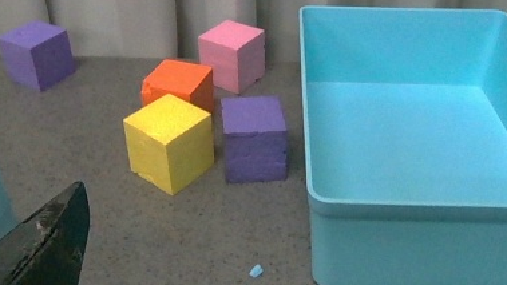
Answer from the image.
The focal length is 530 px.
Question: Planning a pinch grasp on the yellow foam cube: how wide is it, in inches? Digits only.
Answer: 3.6

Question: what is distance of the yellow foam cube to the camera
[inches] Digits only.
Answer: 18.7

